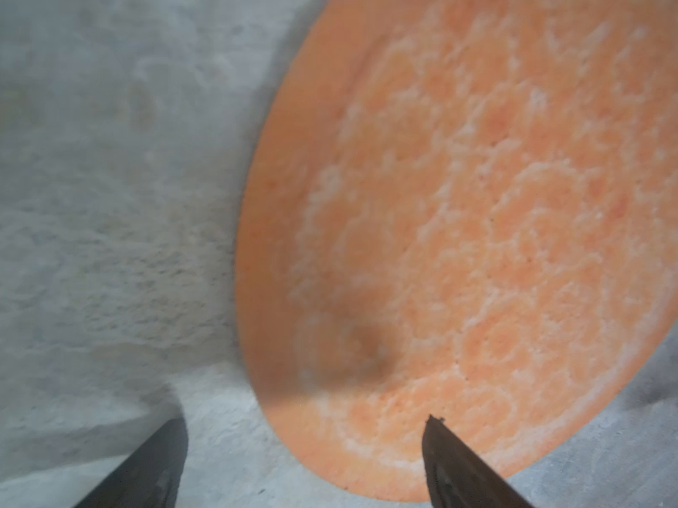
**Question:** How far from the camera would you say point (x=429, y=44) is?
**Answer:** 8 cm

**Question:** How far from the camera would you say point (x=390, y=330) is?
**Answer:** 10 cm

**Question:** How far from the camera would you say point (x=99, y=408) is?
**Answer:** 8 cm

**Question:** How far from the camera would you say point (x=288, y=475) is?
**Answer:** 11 cm

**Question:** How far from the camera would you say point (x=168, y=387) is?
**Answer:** 8 cm

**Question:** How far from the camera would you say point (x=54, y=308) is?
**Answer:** 7 cm

